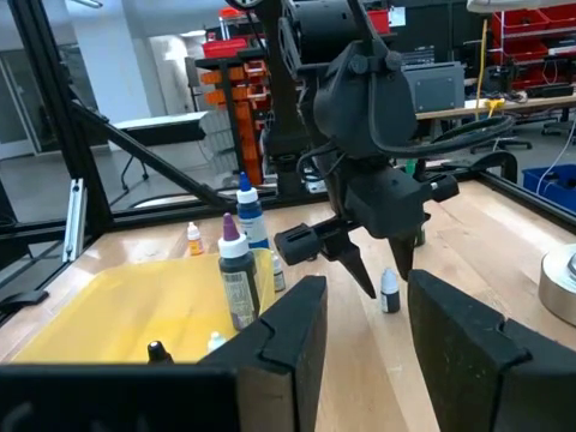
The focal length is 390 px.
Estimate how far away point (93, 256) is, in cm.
62.4
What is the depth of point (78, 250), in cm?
63.1
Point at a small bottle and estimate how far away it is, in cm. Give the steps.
Position in the image: (237, 257)
Edge pixels: (221, 274), (255, 267)
Size in pixels = √((255 - 221)² + (274 - 267)²) = 35 px
Actual size ≈ 3.2 cm
Depth = focal length · actual size / size in pixels = 390 · 3.2 / 35 = 35.7 cm
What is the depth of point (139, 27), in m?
4.161
